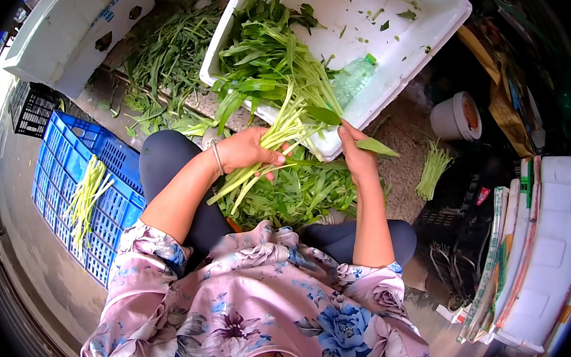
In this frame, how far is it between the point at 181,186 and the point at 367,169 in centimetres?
30.3

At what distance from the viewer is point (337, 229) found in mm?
591

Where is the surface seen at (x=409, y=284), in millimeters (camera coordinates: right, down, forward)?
(712, 609, 918)

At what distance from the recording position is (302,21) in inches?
18.68

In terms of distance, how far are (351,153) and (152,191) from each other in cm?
36.0

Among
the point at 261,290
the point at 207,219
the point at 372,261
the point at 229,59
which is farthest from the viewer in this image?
the point at 229,59

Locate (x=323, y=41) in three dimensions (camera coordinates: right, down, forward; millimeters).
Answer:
(114, -412, 514)

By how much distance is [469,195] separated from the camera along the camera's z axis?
0.559 meters

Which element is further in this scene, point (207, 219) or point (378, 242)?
point (207, 219)

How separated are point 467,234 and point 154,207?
82.3 cm

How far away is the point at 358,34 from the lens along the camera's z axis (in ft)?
1.547

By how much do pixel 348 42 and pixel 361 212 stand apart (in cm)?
48.6

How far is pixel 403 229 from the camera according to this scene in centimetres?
43.7

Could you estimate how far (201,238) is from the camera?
372mm

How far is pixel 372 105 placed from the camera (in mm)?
413

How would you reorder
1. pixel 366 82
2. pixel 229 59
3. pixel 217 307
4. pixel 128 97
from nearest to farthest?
pixel 217 307, pixel 229 59, pixel 366 82, pixel 128 97

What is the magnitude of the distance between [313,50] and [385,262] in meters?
0.594

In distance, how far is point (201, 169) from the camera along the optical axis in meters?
0.285

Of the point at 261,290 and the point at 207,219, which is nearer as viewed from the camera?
the point at 261,290

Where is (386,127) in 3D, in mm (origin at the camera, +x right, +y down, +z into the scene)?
(405, -205, 743)

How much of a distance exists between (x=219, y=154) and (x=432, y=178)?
0.849m

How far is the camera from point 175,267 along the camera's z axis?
0.905 feet

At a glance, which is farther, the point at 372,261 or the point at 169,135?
the point at 372,261
